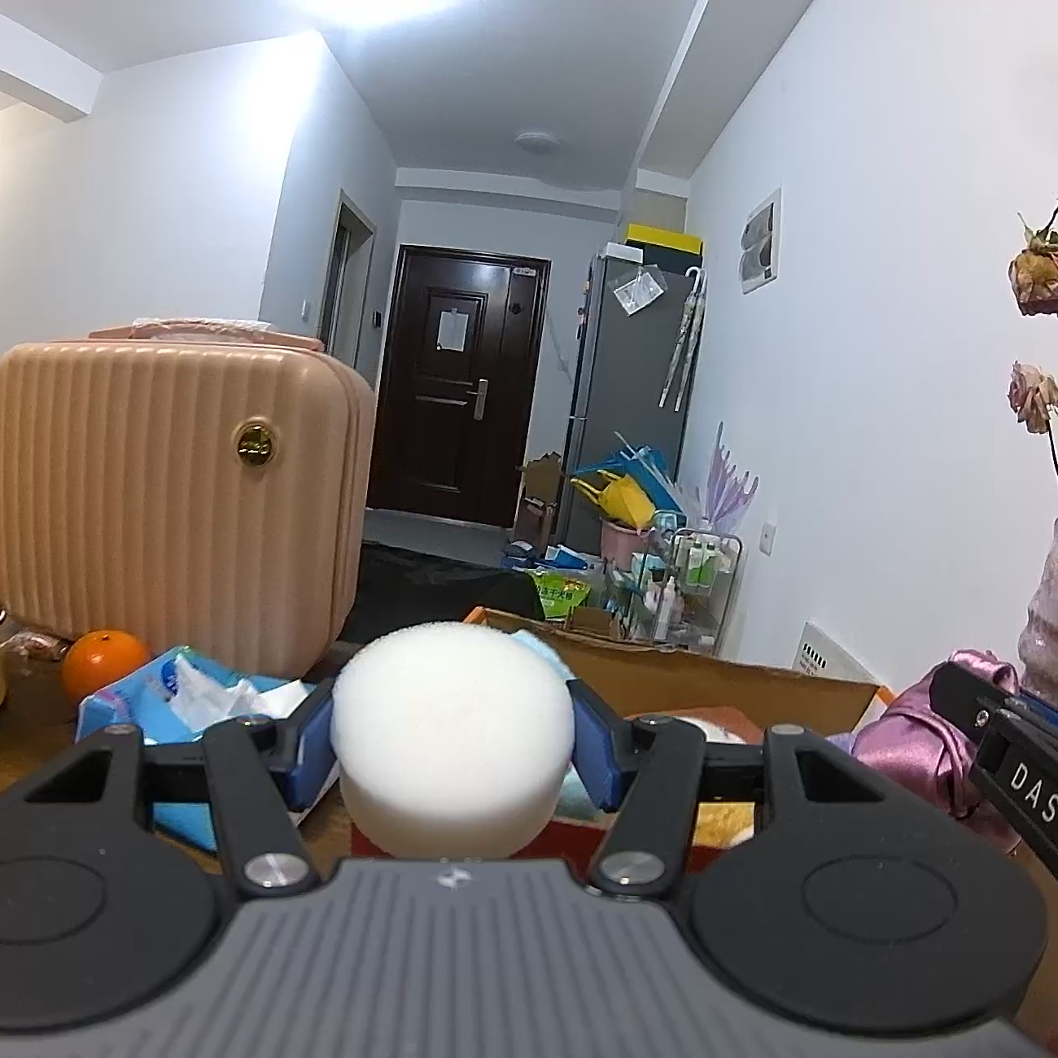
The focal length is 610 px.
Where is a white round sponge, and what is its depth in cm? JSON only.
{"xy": [452, 725], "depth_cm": 11.8}
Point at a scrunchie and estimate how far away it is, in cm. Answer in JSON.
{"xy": [916, 741], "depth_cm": 15.7}
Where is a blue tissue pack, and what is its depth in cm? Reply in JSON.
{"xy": [192, 701], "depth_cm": 28.8}
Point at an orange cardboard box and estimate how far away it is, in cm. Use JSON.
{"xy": [745, 684], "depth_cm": 41.2}
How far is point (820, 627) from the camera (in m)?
1.28
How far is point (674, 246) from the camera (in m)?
2.72
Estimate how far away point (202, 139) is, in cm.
228.5
